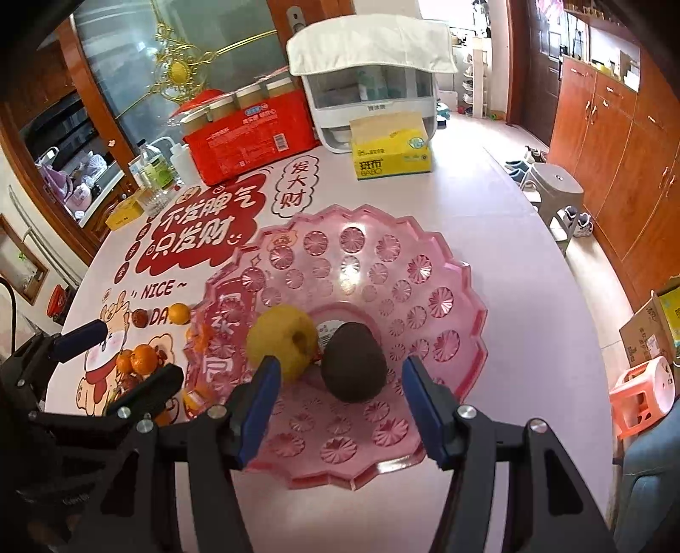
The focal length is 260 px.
I'm wondering how far the pink plastic fruit bowl at pixel (424, 280) is from the spot at pixel (171, 189). Answer in inches. Reply in plain English.
Answer:
The segment joining the spot at pixel (171, 189) and the pink plastic fruit bowl at pixel (424, 280) has a length of 29.1in.
Say the depth of the yellow apple at pixel (287, 340). Answer in inches. Reply in plain English.
Answer:
Looking through the camera, the yellow apple at pixel (287, 340) is about 8.4in away.
Along the viewing direction, how far away is the yellow tissue box at pixel (391, 149) in inches? Reply in plain English.
Answer:
In camera coordinates, the yellow tissue box at pixel (391, 149) has a depth of 15.0in.
Not the pixel distance, the real one: how far is the yellow apple at pixel (287, 340) from the yellow tissue box at pixel (391, 149) in inches? Reply in plain English.
Answer:
The direct distance between the yellow apple at pixel (287, 340) and the yellow tissue box at pixel (391, 149) works out to 13.8in.
Compared with the spot at pixel (305, 484), is the spot at pixel (364, 221) farther from the camera? (yes/no)
Answer:
Yes
Q: distance between the spot at pixel (416, 382) and the spot at pixel (391, 75) in inches? Reply in plain English.
Answer:
The actual distance between the spot at pixel (416, 382) and the spot at pixel (391, 75) is close to 20.2in.
